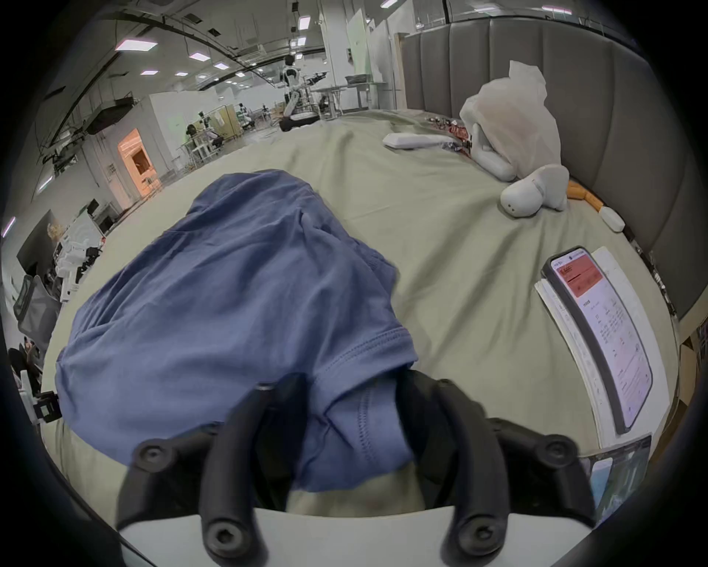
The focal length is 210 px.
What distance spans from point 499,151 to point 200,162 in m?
5.900

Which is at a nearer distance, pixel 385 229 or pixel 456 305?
pixel 456 305

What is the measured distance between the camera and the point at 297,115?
271.7cm

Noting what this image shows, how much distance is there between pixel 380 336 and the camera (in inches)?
4.08

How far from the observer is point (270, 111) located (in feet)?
14.967

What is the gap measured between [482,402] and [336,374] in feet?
0.241

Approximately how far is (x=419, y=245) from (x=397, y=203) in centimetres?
6.0

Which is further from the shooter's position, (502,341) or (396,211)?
(396,211)

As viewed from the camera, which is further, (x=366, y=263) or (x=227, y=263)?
(x=227, y=263)

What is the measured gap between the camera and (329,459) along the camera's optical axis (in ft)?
0.256

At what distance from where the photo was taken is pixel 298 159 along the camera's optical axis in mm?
317

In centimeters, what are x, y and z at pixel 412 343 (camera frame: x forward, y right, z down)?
(10.1, 3.0, 3.0)

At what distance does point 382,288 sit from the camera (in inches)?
4.95

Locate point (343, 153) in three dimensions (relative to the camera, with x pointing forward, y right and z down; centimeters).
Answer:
(29.9, -1.8, -21.3)

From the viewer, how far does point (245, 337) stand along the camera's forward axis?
116mm

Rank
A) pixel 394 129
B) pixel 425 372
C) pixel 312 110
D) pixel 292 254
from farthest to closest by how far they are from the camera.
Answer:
pixel 312 110, pixel 394 129, pixel 292 254, pixel 425 372

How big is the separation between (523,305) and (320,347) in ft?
0.415

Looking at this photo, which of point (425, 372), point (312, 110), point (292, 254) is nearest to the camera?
point (425, 372)

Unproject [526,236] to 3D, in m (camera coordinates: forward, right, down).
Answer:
(0.140, 0.150, -0.042)

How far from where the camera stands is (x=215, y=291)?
147mm

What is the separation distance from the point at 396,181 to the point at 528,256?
0.155m

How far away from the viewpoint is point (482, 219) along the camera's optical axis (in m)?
0.157

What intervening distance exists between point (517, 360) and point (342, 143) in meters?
0.415
